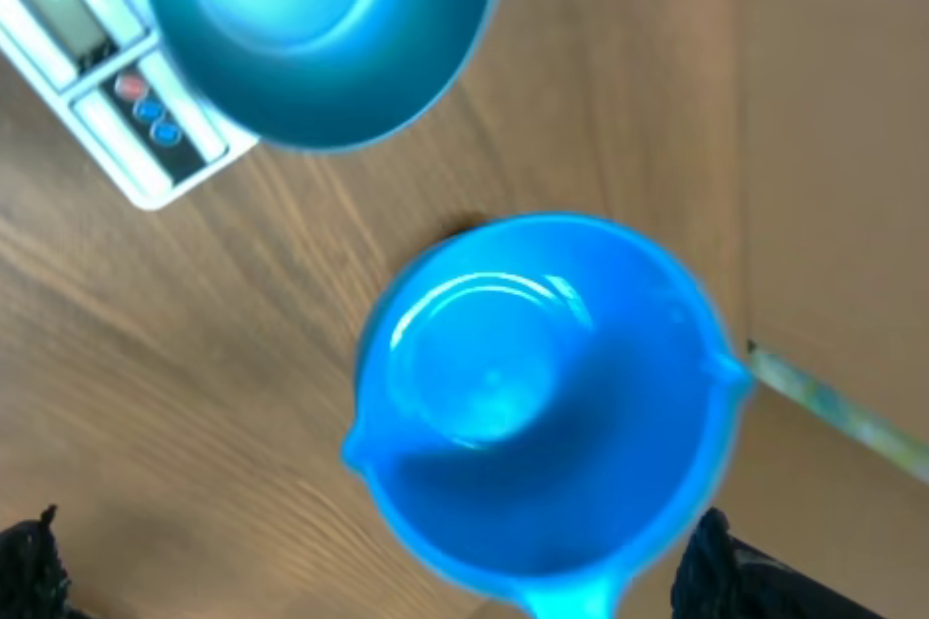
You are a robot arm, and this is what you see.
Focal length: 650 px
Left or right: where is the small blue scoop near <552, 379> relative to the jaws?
right

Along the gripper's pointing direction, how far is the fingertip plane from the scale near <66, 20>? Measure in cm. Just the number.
26.4

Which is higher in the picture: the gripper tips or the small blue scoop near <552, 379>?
the small blue scoop near <552, 379>

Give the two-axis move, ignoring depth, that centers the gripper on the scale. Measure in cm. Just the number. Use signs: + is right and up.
(-14.7, +7.1)

